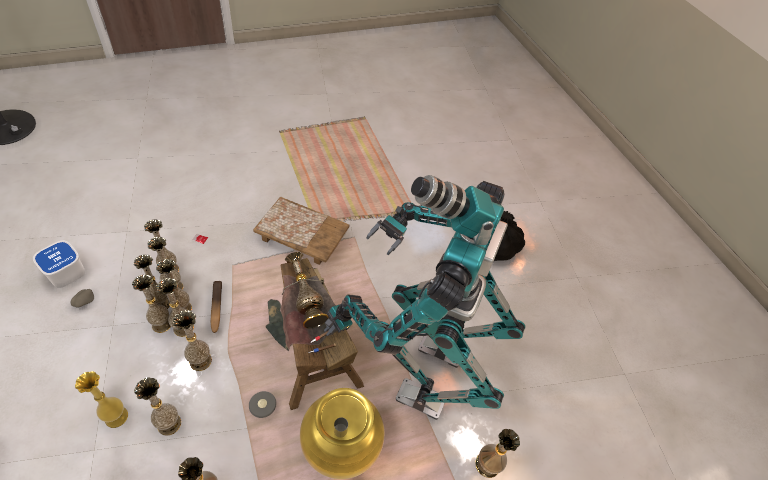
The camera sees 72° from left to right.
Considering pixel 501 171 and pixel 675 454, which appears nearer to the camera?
pixel 675 454

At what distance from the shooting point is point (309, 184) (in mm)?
3164

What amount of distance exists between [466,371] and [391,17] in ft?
10.89

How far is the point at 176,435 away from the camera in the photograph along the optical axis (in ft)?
7.20

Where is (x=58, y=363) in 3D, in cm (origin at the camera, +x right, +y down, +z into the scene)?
(-144.5, 54.8, 233.6)

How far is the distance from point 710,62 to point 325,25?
105.90 inches

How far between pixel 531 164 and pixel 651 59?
3.110ft

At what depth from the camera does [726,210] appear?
3015 mm

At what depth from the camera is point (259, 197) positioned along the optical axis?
3064mm

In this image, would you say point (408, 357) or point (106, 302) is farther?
point (106, 302)

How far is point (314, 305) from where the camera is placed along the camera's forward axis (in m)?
2.15

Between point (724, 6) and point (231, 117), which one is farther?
point (231, 117)

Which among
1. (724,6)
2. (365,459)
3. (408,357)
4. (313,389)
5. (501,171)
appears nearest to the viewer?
(365,459)

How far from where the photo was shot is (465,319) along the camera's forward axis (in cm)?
186.0

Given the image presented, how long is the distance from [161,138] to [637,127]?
10.097 feet

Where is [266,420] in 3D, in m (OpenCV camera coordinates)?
(-0.506, 0.778, 2.267)

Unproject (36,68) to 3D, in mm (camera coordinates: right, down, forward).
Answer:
(-2376, -1173, 3598)

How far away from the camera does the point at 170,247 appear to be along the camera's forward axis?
2783 millimetres

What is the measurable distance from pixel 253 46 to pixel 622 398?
3.43 metres

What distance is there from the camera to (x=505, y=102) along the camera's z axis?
3880mm

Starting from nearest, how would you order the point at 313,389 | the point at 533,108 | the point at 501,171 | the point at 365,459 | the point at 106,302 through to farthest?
the point at 365,459 < the point at 313,389 < the point at 106,302 < the point at 501,171 < the point at 533,108

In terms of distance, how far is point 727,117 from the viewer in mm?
2886

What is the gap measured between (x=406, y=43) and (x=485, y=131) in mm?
1155
